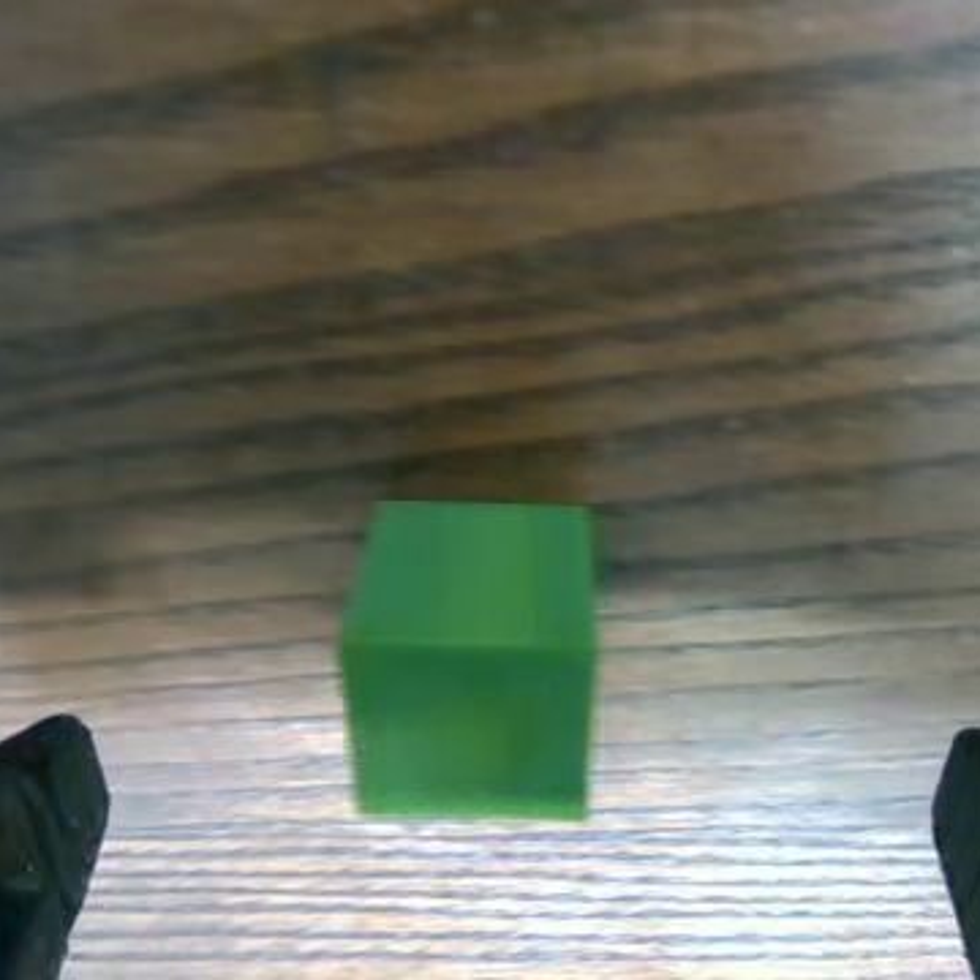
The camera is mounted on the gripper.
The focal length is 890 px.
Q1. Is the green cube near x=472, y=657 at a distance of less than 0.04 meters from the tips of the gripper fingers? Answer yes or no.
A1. Yes.

